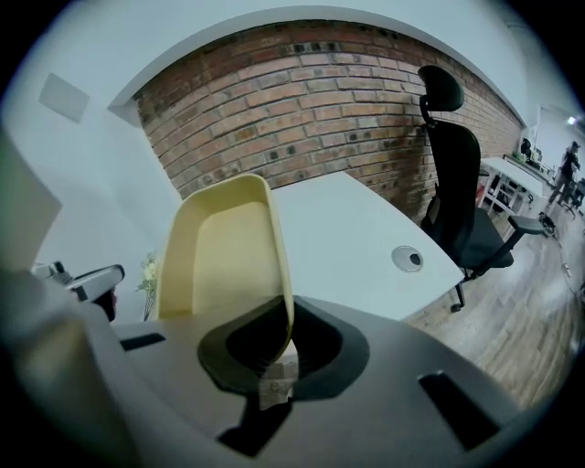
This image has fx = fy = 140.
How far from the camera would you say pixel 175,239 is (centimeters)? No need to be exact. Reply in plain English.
The estimated depth of pixel 175,239 from the camera is 13 centimeters.
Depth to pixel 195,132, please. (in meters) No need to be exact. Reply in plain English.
The distance between the lens and pixel 195,132 is 0.42 meters.
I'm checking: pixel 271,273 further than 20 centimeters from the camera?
No.
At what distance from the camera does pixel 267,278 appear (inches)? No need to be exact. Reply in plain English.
The z-distance from the camera to pixel 267,278 is 5 inches.
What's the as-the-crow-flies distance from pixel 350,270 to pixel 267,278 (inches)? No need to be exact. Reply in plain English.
The real-world distance between pixel 350,270 and pixel 267,278 is approximately 7 inches.
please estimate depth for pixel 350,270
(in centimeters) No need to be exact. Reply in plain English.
The camera is separated from pixel 350,270 by 25 centimeters.
